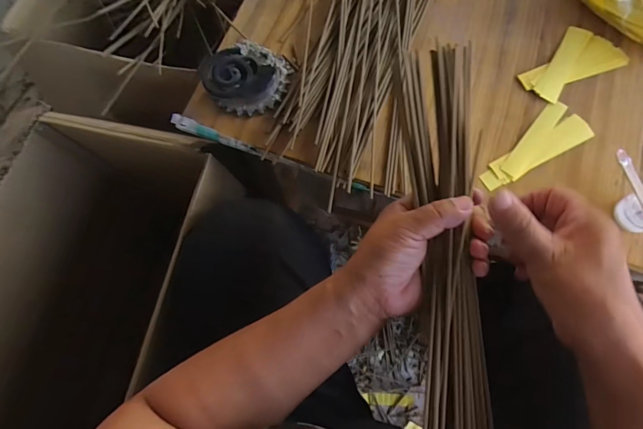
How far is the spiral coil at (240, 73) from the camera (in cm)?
41.5
